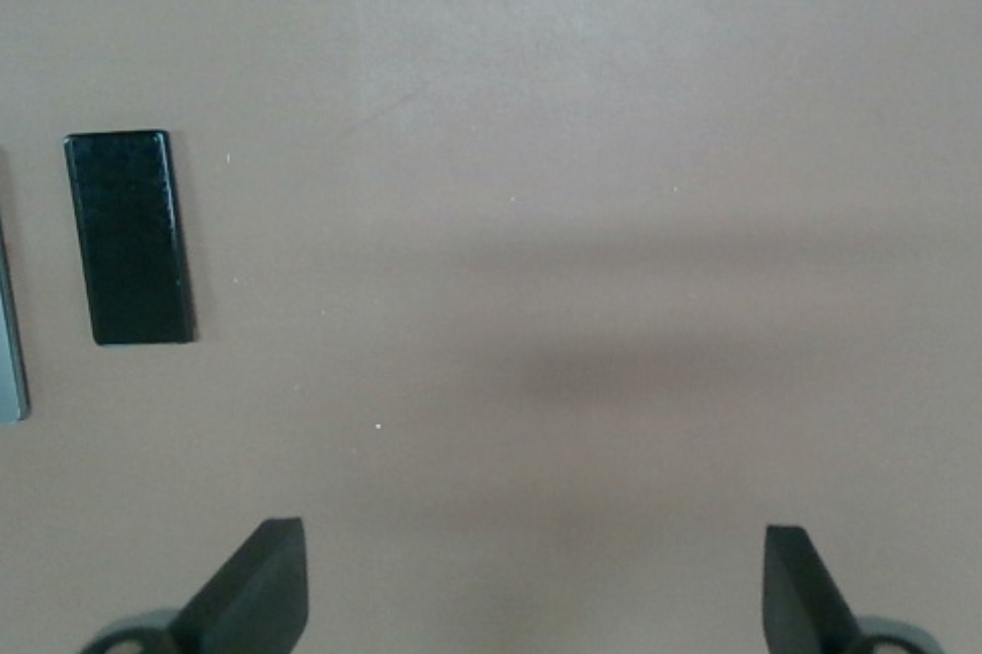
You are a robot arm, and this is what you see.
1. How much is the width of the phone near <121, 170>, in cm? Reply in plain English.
The phone near <121, 170> is approximately 7.7 cm in width.
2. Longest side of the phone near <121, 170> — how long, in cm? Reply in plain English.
Along its longest axis, the phone near <121, 170> measures 15.8 cm.
